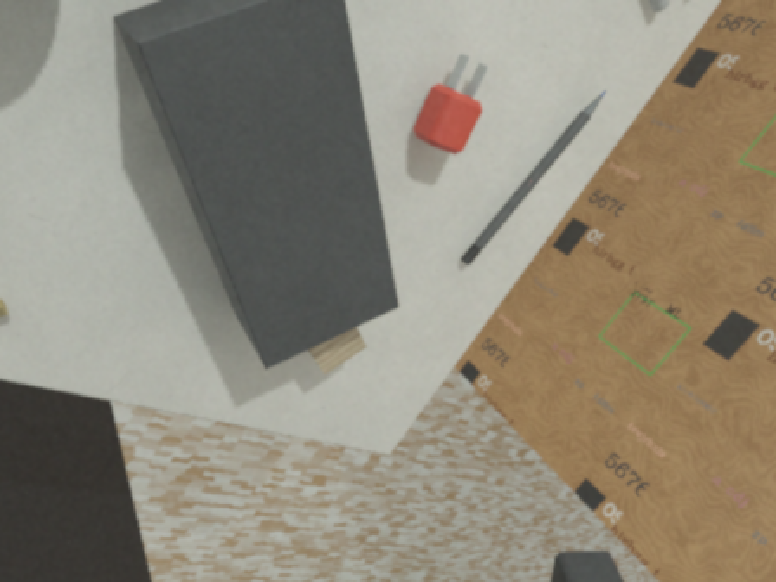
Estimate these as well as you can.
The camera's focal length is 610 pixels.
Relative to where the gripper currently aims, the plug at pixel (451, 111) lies 7.6 cm right and 3.0 cm up.
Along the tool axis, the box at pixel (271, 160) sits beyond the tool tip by 17.4 cm.
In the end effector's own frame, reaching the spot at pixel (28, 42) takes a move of 9.3 cm left, 6.4 cm up and 18.7 cm forward.
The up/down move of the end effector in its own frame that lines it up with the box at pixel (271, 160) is 2.3 cm up.
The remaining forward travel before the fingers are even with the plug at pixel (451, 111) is 24.3 cm.
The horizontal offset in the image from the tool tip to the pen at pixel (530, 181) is 13.6 cm right.
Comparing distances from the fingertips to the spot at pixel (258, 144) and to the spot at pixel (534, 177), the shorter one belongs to the spot at pixel (258, 144).
